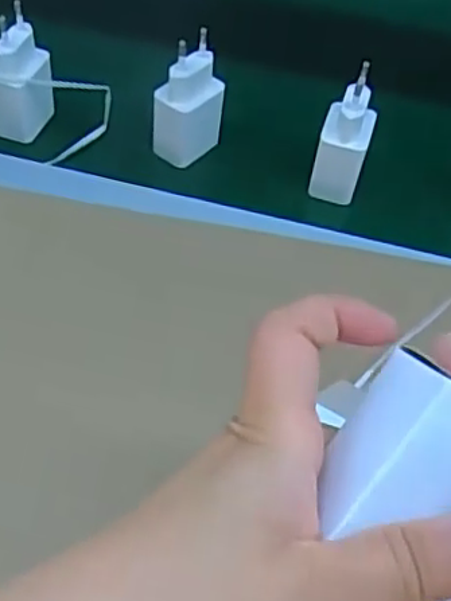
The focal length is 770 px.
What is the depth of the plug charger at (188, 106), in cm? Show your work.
Edges: (201, 27), (197, 159)
True size: about 8.0 cm
Apparent size = sqrt((201 - 197)^2 + (159 - 27)^2) = 132 px
Depth = focal length * true size / apparent size = 770 * 8.0 / 132 = 46.7 cm
